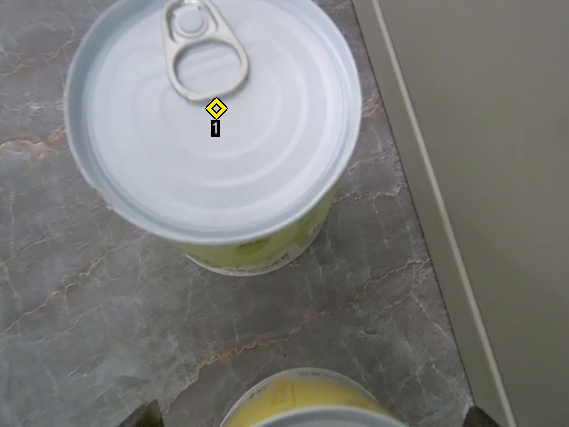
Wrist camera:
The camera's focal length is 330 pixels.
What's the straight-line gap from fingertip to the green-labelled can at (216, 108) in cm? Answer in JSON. {"value_cm": 8.5}
